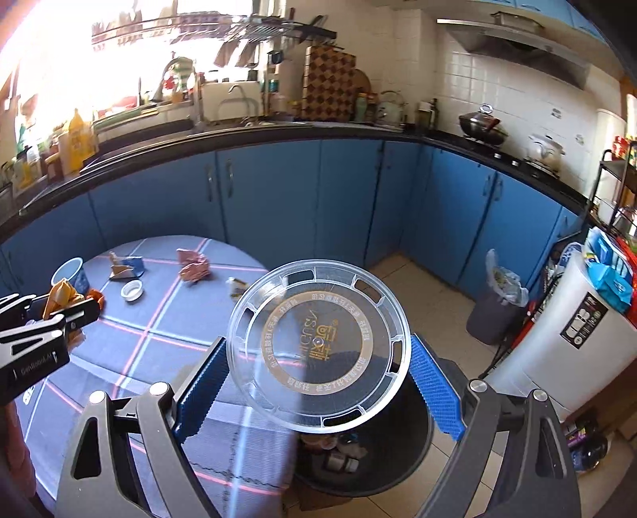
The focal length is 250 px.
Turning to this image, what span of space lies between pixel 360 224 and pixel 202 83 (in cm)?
103.1

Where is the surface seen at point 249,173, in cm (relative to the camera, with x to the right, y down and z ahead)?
(-20.4, -29.2, 67.3)

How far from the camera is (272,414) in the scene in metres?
0.10

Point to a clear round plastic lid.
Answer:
[319, 347]

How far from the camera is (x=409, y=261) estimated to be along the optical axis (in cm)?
150.6

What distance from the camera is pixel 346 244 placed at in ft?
3.83

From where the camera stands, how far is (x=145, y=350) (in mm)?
248

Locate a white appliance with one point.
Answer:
(572, 330)

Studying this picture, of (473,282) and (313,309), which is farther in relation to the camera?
(473,282)

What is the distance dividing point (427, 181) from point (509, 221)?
0.50 meters

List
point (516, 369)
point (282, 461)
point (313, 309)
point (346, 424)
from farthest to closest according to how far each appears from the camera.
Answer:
point (516, 369) → point (282, 461) → point (313, 309) → point (346, 424)

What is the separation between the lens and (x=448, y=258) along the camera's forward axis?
1262mm

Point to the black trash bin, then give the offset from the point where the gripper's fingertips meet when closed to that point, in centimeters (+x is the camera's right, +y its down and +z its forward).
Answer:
(413,449), offset (13.7, 22.2, 13.5)

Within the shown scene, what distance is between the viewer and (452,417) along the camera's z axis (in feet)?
0.21

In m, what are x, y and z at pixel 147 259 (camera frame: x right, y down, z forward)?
(-0.334, -0.023, 0.397)

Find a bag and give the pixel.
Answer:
[508,285]

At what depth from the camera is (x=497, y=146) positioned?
103.8 cm

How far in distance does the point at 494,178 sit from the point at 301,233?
0.95m

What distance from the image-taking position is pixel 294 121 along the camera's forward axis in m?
0.91

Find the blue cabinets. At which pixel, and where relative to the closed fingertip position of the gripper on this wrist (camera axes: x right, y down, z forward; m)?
[278,200], offset (-0.133, -0.274, 0.667)

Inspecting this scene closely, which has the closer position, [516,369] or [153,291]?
[153,291]

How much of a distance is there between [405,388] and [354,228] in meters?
0.90
